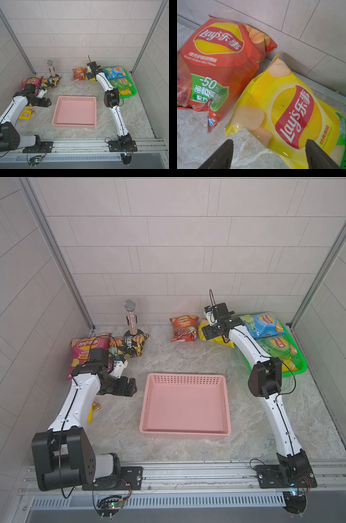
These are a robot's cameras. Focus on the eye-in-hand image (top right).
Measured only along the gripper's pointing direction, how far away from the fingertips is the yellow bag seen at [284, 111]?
~4.5 cm.
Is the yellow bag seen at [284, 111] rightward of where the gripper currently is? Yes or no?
Yes.
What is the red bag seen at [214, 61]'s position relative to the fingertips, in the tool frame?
Left 8.3 cm, up 5.9 cm and forward 7.9 cm.
